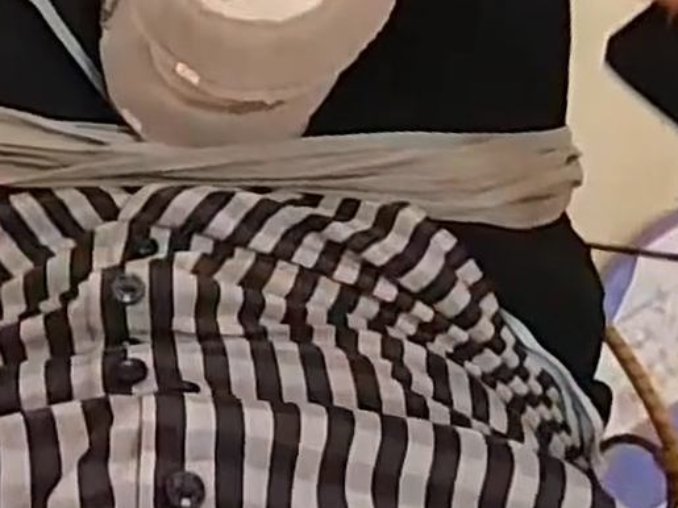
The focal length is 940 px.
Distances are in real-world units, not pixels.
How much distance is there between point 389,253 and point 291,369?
0.280 ft

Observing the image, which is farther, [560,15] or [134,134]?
[560,15]

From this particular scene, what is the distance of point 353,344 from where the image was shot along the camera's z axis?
14.18 inches

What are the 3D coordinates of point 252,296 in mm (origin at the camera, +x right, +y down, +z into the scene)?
(-32, 16, 348)

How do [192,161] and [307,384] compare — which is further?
[192,161]

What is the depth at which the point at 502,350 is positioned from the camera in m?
0.401

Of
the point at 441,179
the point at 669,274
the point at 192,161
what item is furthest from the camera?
the point at 669,274

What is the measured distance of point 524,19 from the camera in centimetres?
44.4

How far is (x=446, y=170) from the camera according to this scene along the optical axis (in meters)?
0.428

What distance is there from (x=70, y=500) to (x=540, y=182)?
282 millimetres

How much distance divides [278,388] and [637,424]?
725mm

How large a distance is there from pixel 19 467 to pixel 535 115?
0.305 metres

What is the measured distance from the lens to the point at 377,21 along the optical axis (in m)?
0.362

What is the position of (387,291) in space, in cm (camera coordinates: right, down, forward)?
(2.0, 1.5, 38.7)

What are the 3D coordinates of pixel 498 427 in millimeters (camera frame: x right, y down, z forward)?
(59, 65, 360)

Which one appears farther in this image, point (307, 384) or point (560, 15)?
point (560, 15)

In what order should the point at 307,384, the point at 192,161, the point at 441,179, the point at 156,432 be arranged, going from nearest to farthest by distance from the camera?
the point at 156,432 → the point at 307,384 → the point at 192,161 → the point at 441,179

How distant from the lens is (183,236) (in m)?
0.373

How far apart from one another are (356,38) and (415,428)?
15.2cm

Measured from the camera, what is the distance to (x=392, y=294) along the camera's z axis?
0.387 m

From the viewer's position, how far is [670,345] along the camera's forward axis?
0.954m

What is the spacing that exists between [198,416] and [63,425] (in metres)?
0.039

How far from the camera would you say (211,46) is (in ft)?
1.105
